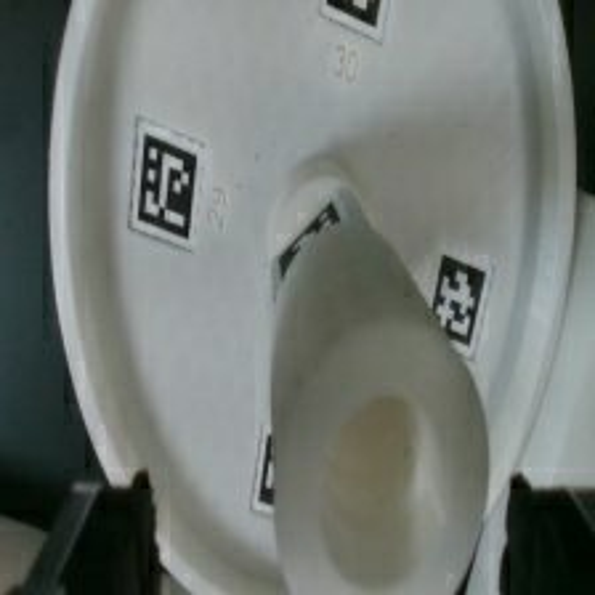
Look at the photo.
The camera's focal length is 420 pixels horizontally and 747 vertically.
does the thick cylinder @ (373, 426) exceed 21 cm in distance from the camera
No

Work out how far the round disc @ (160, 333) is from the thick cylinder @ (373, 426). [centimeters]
roughly 11.3 cm

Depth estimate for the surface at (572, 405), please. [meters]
Close to 0.176 m.

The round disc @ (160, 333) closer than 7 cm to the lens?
No

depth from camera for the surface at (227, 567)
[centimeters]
Around 19.3 cm.

